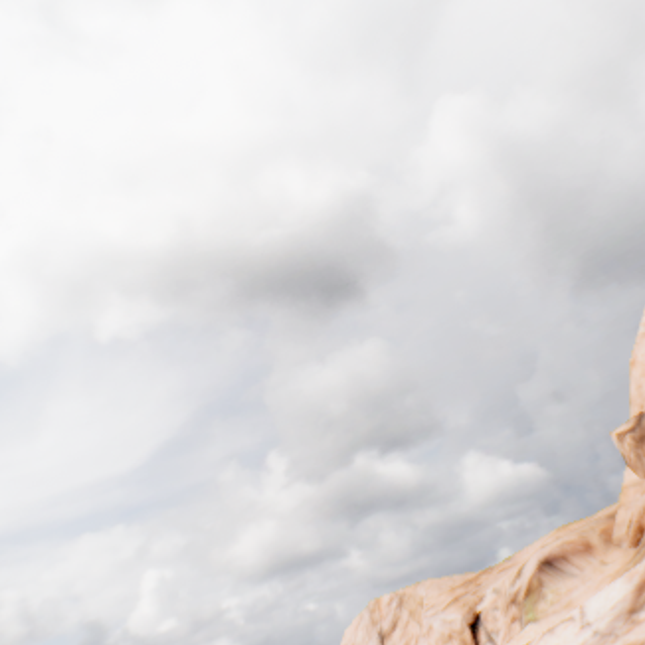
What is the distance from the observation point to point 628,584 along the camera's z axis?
63.8ft

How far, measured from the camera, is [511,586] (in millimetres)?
41622

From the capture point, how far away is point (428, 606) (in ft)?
163

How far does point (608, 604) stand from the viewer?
19.4m

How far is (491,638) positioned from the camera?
42.3 m

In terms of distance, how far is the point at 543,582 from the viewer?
125 ft

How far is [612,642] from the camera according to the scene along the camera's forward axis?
1803 cm

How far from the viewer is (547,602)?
3734 centimetres

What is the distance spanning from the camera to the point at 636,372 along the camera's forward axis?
4152 centimetres
